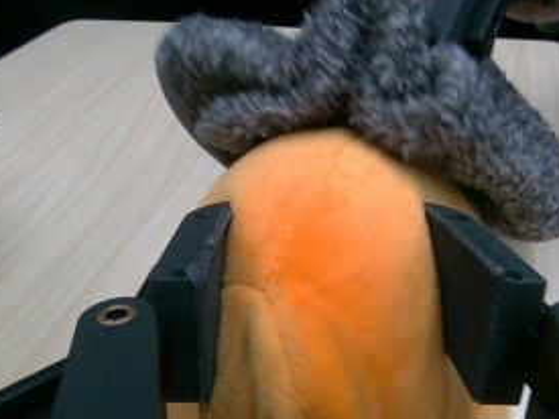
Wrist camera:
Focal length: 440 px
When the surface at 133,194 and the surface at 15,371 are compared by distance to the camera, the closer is the surface at 15,371.
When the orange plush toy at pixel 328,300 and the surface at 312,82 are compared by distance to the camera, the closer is the orange plush toy at pixel 328,300.
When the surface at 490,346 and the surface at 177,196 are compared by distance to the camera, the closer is the surface at 490,346.
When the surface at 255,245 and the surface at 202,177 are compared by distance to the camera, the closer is the surface at 255,245.
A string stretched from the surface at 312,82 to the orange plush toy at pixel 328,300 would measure 6.1 cm.
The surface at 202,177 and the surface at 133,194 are 4.8 cm apart.
